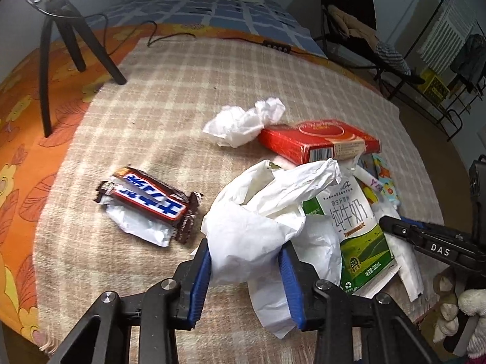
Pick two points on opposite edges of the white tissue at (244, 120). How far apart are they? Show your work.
Physical size ≈ 3.7 cm
Opposite edges: (234, 106), (256, 136)
Size in the image = sqrt((256 - 234)^2 + (136 - 106)^2) = 37 px
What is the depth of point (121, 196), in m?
0.144
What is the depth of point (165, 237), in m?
0.153
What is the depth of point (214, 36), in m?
0.367
